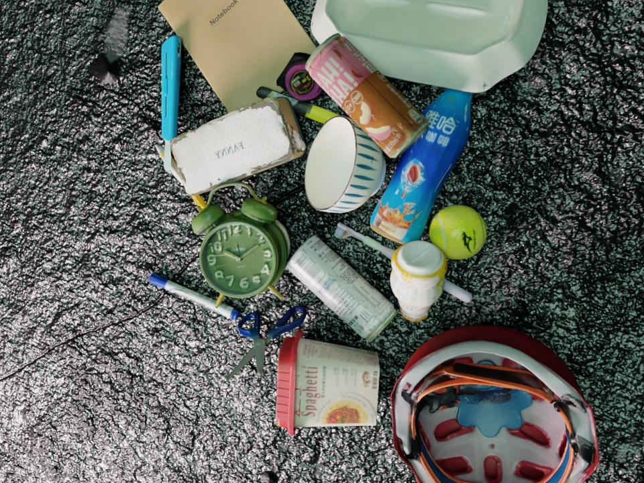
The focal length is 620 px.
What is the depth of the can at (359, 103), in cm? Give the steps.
Opposite edges: (318, 46), (413, 142)
Actual span ≈ 15.2 cm
Apparent span = √((413 - 318)² + (142 - 46)²) = 135 px
Depth = focal length × actual span / apparent span = 620 × 15.2 / 135 = 69.8 cm
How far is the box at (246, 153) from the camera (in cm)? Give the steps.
Opposite edges: (171, 170), (297, 122)
Actual span ≈ 17.8 cm
Apparent span = √((297 - 171)² + (170 - 122)²) = 135 px
Depth = focal length × actual span / apparent span = 620 × 17.8 / 135 = 81.7 cm
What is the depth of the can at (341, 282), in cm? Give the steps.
Opposite edges: (297, 249), (384, 328)
Actual span ≈ 15.1 cm
Apparent span = √((384 - 297)² + (328 - 249)²) = 118 px
Depth = focal length × actual span / apparent span = 620 × 15.1 / 118 = 79.3 cm
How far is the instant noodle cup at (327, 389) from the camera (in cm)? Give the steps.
Opposite edges: (294, 335), (294, 435)
Actual span ≈ 12.7 cm
Apparent span = 435 - 335 = 100 px
Depth = focal length × actual span / apparent span = 620 × 12.7 / 100 = 78.7 cm
